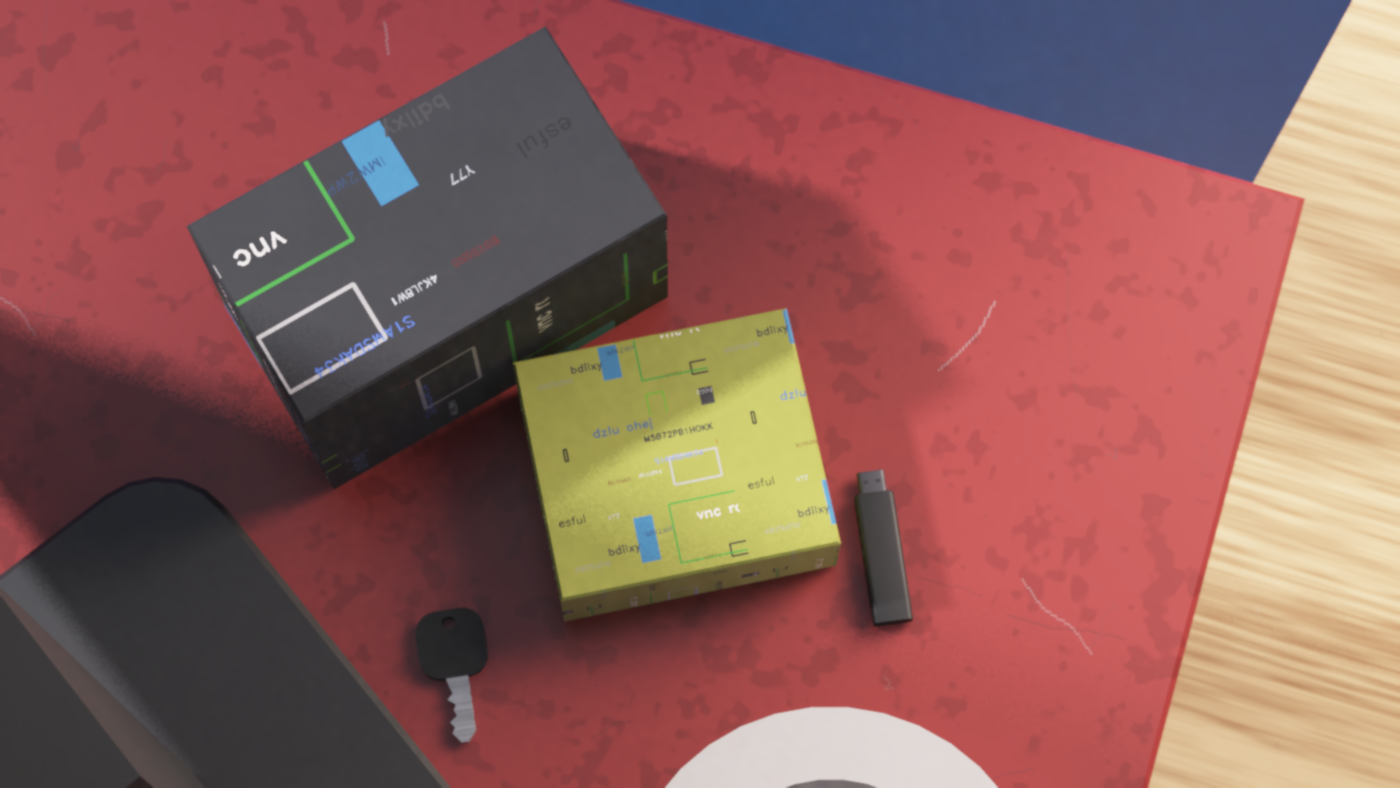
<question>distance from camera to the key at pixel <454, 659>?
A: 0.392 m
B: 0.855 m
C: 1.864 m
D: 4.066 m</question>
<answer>B: 0.855 m</answer>
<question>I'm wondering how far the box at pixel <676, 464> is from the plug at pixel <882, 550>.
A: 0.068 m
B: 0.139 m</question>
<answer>A: 0.068 m</answer>
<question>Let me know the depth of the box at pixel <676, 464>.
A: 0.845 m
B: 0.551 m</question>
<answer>A: 0.845 m</answer>
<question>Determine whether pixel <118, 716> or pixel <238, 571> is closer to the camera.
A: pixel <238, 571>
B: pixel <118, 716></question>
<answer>B: pixel <118, 716></answer>
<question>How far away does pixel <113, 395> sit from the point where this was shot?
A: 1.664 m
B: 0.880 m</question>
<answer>B: 0.880 m</answer>
